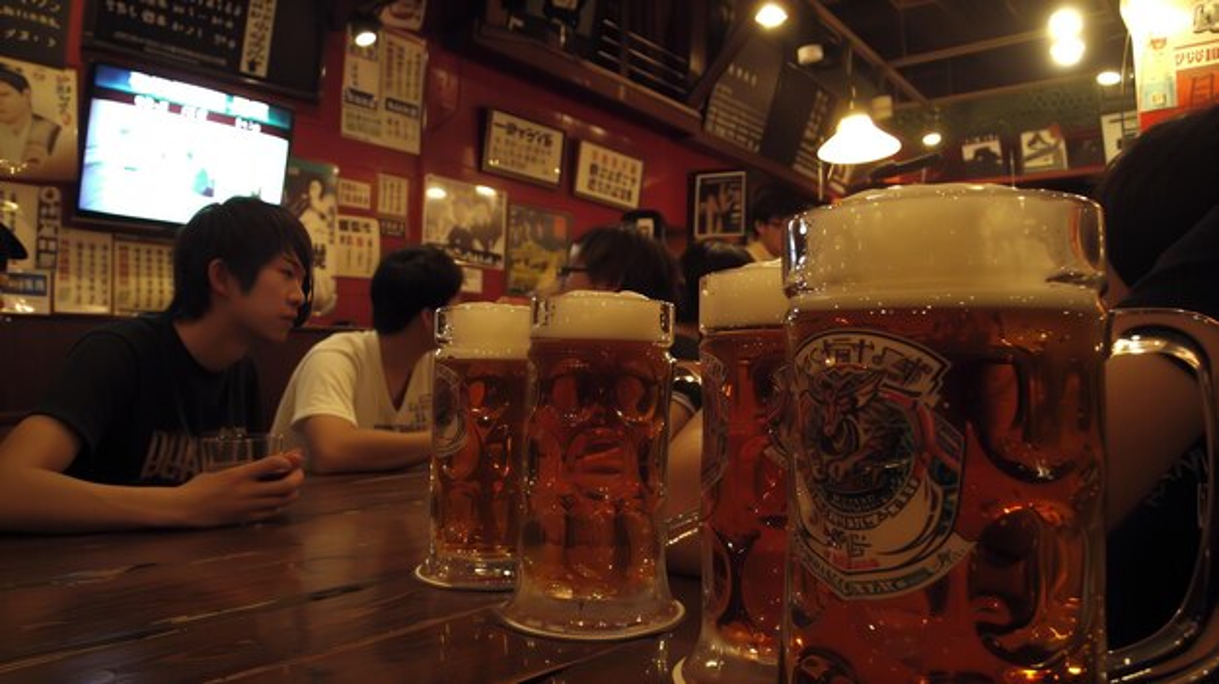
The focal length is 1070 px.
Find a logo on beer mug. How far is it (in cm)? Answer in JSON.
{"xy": [875, 464], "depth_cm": 34.7}
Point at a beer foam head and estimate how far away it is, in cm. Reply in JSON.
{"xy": [947, 242], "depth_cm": 35.1}
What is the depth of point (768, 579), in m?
0.419
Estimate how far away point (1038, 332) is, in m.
0.349
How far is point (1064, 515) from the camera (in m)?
0.350
